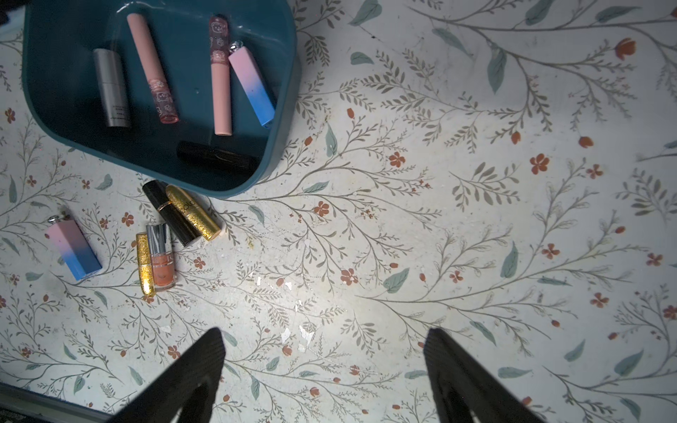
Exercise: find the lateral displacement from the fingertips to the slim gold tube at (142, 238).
left: 21.8 cm
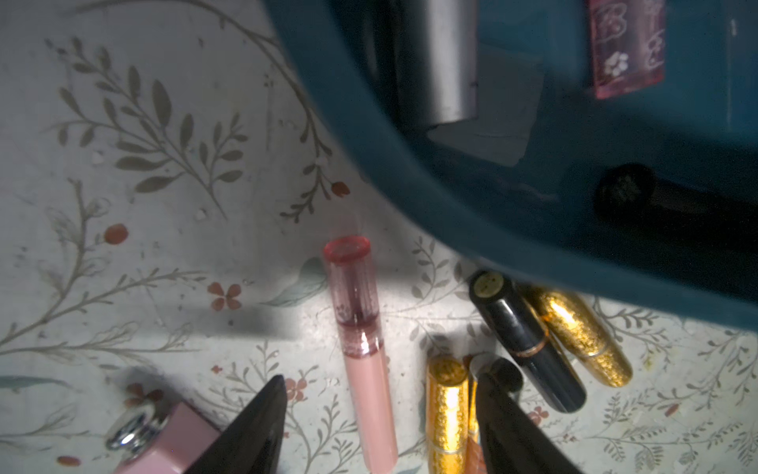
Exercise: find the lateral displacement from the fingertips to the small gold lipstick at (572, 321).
right: 8.0 cm
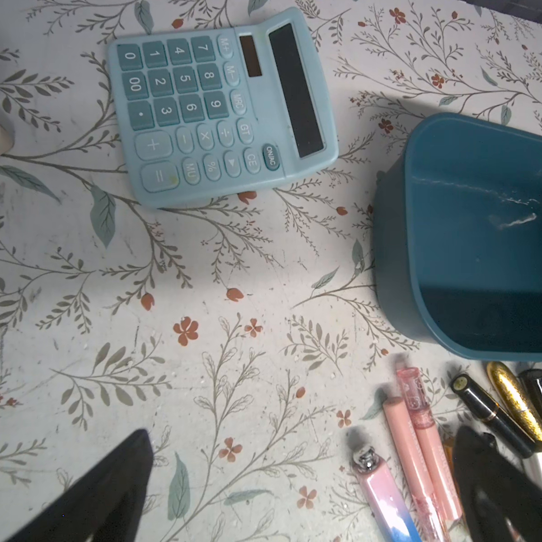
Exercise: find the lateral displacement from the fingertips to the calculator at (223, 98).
left: 5.5 cm
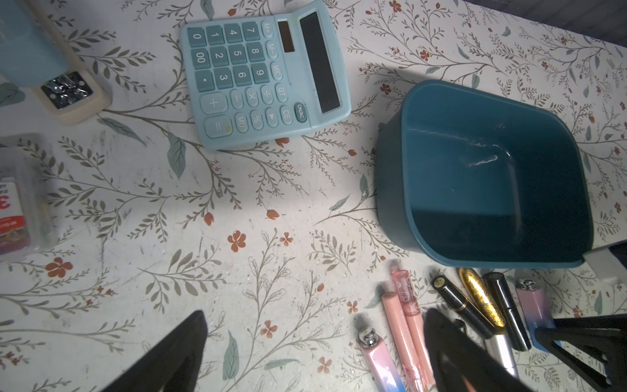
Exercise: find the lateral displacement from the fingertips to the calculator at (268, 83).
left: 4.3 cm
